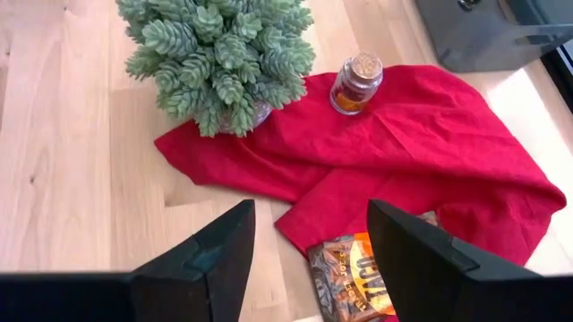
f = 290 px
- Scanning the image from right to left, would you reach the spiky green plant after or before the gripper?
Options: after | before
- after
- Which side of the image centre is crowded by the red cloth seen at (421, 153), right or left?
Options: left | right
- right
